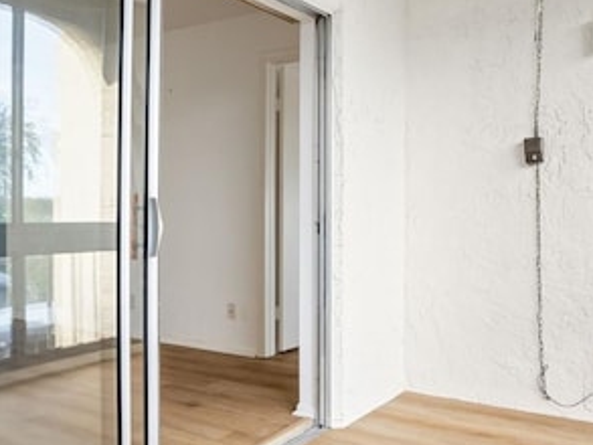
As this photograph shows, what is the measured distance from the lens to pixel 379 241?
329 centimetres

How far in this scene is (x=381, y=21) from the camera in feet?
10.7

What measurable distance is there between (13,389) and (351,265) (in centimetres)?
170

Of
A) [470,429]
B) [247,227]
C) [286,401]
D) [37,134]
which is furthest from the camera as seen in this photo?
[247,227]

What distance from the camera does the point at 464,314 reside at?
10.8 ft

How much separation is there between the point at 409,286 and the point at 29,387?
223 cm

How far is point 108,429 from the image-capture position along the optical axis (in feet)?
6.51

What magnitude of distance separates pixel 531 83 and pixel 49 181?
93.9 inches

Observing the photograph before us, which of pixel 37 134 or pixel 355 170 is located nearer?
pixel 37 134

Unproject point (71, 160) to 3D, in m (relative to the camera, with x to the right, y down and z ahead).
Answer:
(-0.66, -0.18, 1.87)

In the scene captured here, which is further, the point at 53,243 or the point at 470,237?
the point at 470,237

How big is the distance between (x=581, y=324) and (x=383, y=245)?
110 cm

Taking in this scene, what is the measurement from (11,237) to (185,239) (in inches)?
124

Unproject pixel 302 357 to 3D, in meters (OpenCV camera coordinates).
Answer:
(0.04, 0.69, 3.13)

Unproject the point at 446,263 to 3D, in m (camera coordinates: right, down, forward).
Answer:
(0.85, 0.23, 3.36)

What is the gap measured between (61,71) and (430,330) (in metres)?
2.40

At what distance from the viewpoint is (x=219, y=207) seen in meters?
4.69

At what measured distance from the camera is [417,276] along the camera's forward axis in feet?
11.4

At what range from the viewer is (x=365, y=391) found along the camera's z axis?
10.4 feet

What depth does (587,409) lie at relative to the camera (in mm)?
2949

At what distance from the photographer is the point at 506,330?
10.4 ft

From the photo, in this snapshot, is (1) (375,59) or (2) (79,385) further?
(1) (375,59)

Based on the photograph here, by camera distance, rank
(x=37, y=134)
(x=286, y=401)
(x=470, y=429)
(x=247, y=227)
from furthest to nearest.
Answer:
1. (x=247, y=227)
2. (x=286, y=401)
3. (x=470, y=429)
4. (x=37, y=134)
